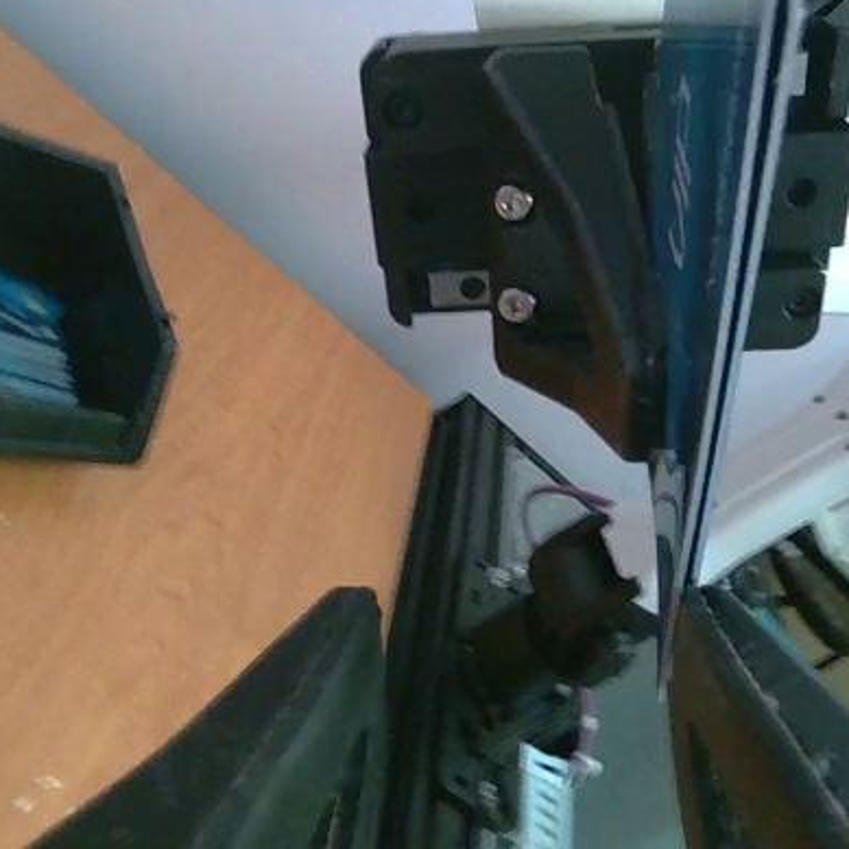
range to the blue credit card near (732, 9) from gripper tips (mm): 68
